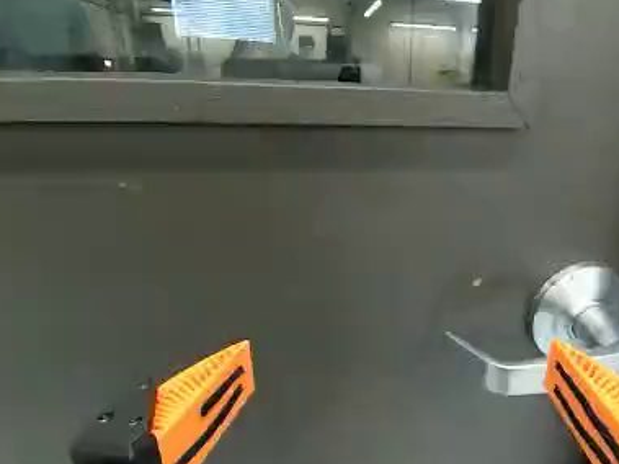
Question: please estimate depth for the lever handle at 587,321
No need to be exact. Spell it out.
Answer: Two hundred sixty-three millimetres.

Question: In three-dimensional space, how far apart are the spot at 467,268 and the lever handle at 587,321? No need to be exact. Spell it out.
Answer: One hundred five millimetres.

Question: Say which is more distant from the camera: the spot at 515,353 or the spot at 250,87.
Answer: The spot at 515,353.

Question: Find the distance between the spot at 417,149 and the camera. No need to be exact. Spell it out.
Answer: Two hundred forty-eight millimetres.

